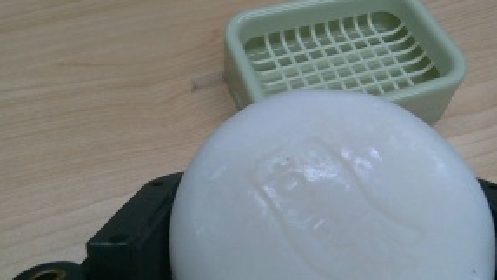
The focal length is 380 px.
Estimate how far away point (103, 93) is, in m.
0.216
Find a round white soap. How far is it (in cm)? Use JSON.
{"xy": [334, 253], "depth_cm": 6.7}
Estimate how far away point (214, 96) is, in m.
0.221
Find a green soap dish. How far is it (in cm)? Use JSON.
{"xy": [358, 40], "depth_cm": 22.9}
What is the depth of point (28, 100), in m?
0.210
